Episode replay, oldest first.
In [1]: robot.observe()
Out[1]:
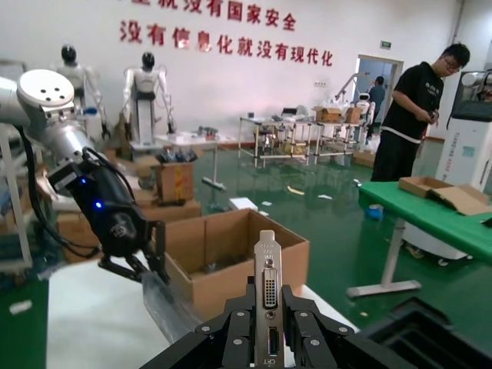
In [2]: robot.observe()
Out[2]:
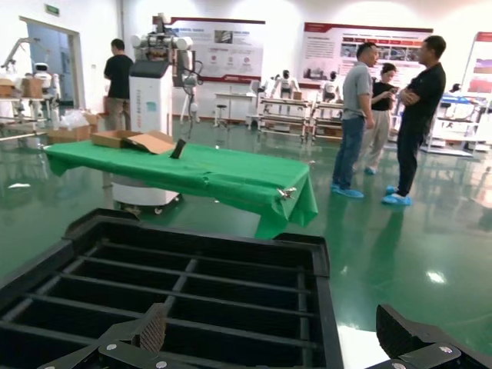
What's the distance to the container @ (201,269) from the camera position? ~0.37 m
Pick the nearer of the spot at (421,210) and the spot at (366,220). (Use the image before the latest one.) the spot at (421,210)
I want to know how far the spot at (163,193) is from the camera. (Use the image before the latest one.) ~2.14 m
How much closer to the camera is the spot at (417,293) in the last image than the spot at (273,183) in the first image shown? 2.30 m
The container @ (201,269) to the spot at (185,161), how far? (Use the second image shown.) ~1.05 m
